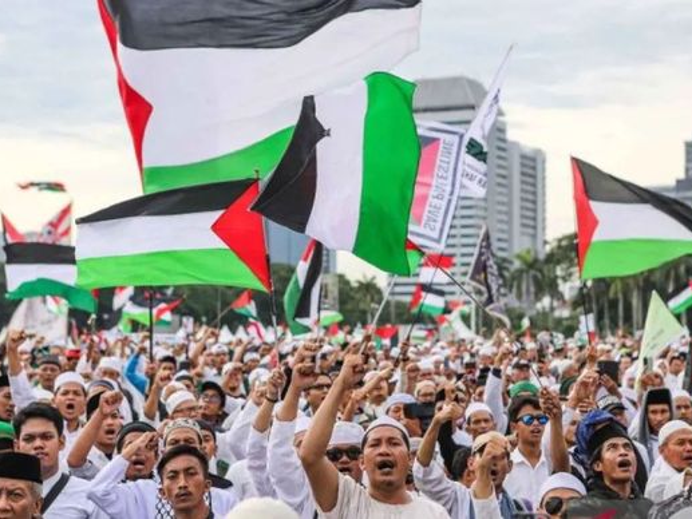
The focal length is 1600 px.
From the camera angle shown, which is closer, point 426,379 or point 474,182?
point 426,379

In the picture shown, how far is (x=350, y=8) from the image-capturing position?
9.35 m

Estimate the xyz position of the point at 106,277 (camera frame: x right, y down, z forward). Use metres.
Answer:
(-1.73, 0.13, 11.61)

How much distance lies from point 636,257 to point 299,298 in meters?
3.33

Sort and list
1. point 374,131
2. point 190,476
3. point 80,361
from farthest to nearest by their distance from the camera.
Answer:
1. point 80,361
2. point 374,131
3. point 190,476

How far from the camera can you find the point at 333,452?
759cm

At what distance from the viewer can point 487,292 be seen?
25624mm

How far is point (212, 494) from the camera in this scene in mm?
7702

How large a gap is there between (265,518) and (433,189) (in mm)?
11518

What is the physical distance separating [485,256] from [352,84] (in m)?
18.4

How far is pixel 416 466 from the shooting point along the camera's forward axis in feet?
25.3

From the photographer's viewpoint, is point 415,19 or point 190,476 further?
point 415,19

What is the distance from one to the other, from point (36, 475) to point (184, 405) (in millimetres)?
3976

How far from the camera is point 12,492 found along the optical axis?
6428mm

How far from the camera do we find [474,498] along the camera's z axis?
7.21m

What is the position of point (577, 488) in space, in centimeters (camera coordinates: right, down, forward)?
(104, 103, 718)

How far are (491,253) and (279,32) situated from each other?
18.8 metres

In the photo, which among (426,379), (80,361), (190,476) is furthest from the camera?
(80,361)

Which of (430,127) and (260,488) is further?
(430,127)

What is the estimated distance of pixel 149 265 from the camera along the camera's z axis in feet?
38.0

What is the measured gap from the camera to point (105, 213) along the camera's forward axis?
11701 mm

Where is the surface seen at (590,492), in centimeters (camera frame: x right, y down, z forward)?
(109, 104, 711)

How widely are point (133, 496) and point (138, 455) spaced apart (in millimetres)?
610
